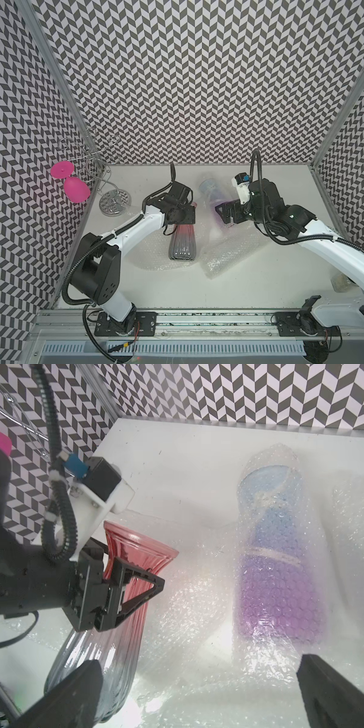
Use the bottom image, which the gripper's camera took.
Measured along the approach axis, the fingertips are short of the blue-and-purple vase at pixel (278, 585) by 13.5 cm.
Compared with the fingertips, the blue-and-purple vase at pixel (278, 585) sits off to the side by 11.3 cm to the right.
